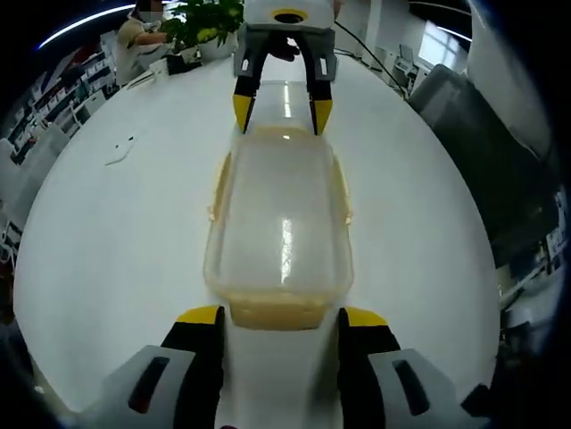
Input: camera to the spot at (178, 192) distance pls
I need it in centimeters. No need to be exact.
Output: 17 cm.
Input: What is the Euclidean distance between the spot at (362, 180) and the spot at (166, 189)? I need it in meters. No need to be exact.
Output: 0.21 m.
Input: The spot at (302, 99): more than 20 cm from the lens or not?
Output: Yes.
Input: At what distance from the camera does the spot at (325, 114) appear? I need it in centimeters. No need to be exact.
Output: 18 cm.
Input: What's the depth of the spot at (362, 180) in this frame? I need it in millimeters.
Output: 180 mm.
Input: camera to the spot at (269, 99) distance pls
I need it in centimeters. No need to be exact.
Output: 26 cm.
